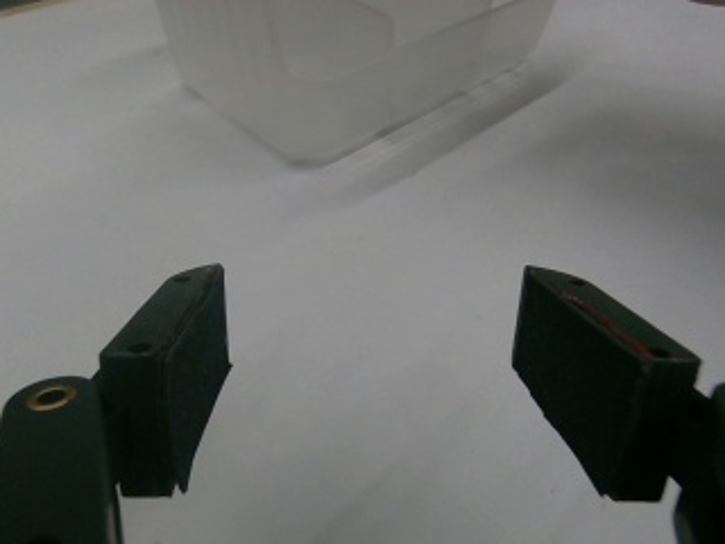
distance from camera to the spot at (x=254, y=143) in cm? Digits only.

25.8

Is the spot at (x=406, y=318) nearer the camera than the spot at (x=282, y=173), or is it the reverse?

spot at (x=406, y=318)

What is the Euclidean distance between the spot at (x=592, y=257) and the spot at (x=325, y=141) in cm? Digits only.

13.2

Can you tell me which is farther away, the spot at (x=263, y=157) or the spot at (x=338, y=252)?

spot at (x=263, y=157)

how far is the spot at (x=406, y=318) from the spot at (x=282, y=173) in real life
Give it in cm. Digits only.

10.2

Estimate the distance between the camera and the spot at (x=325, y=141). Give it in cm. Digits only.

23.8

